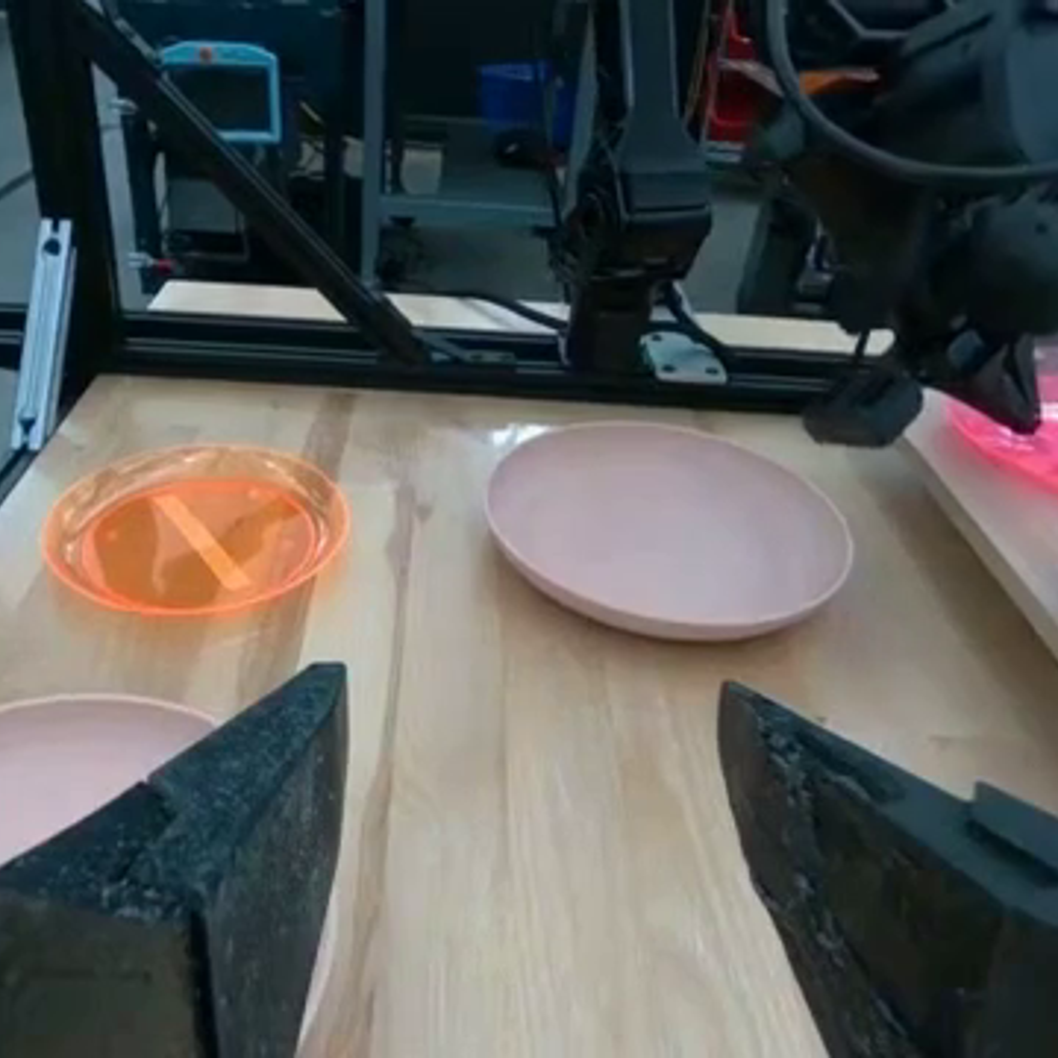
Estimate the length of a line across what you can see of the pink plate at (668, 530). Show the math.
True size ≈ 18.6 cm
Edges: (489, 502), (851, 563)
Size in pixels = √((851 − 489)² + (563 − 502)²) = 367 px
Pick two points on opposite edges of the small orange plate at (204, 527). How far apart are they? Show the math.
True size ≈ 15.6 cm
Edges: (45, 531), (348, 531)
Size in pixels = 348 − 45 = 303 px
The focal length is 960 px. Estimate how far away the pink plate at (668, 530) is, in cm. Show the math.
Distance from the camera = focal length × true size ÷ size in pixels = 960 × 18.6 ÷ 367 = 48.7 cm
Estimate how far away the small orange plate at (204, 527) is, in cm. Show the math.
Distance from the camera = focal length × true size ÷ size in pixels = 960 × 15.6 ÷ 303 = 49.4 cm
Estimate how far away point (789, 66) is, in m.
0.415
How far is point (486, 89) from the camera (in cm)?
324.8
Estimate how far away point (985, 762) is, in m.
0.401
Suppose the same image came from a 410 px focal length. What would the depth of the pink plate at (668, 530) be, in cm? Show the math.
Distance from the camera = focal length × true size ÷ size in pixels = 410 × 18.6 ÷ 367 = 20.8 cm
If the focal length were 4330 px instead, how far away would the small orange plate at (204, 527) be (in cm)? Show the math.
Distance from the camera = focal length × true size ÷ size in pixels = 4330 × 15.6 ÷ 303 = 222.9 cm
